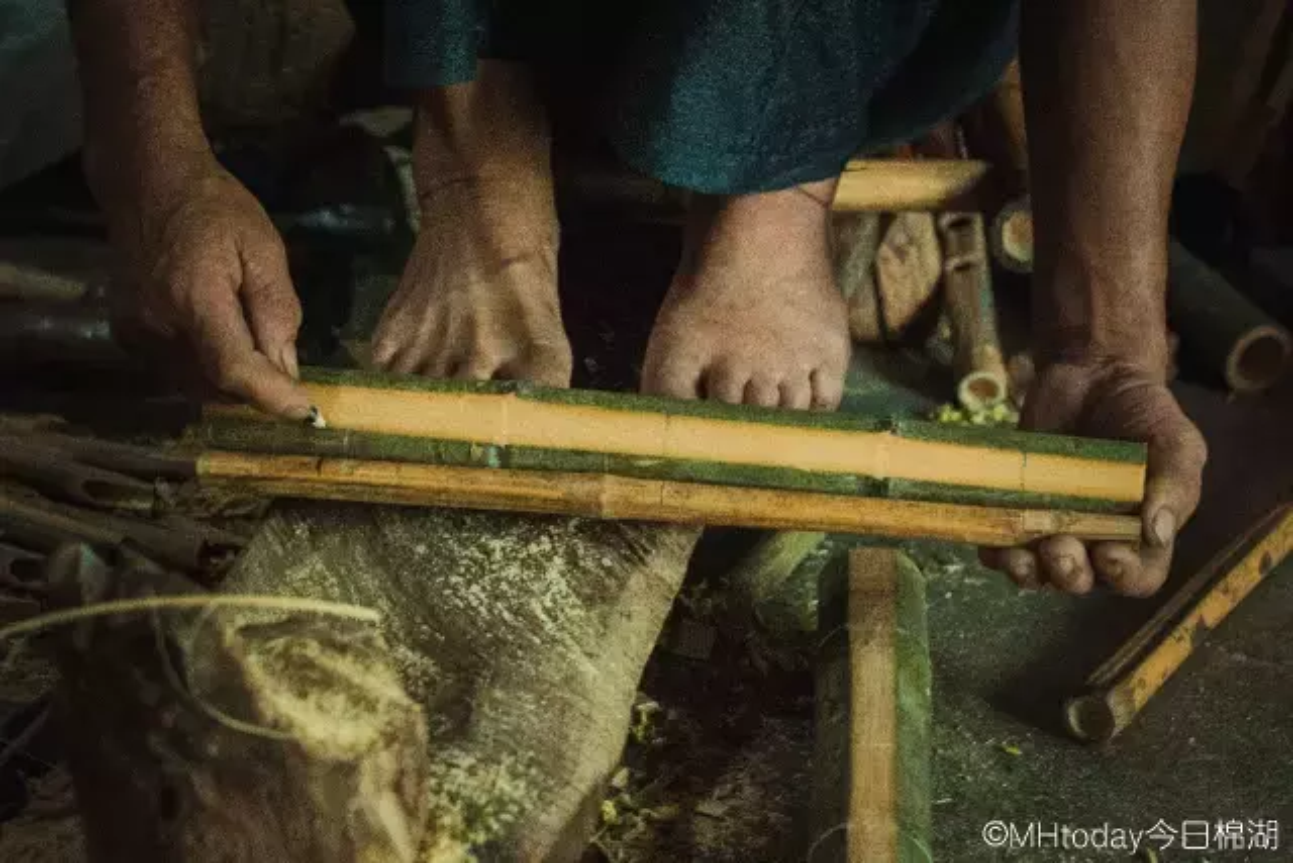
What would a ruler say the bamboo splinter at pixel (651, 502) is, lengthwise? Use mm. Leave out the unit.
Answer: 503
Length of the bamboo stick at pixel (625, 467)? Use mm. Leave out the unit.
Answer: 507
